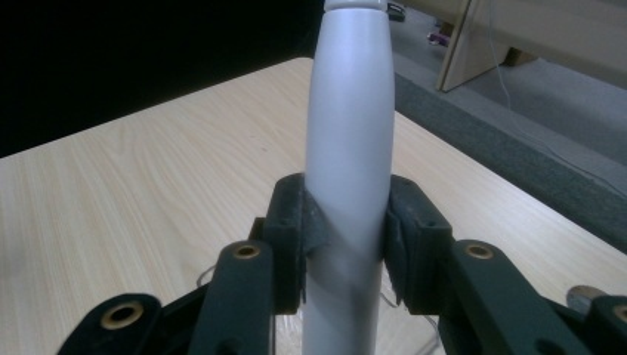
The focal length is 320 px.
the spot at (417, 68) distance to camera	174.6 cm
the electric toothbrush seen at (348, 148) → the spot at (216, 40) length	66.6 cm
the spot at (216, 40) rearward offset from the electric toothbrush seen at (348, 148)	57.3 cm
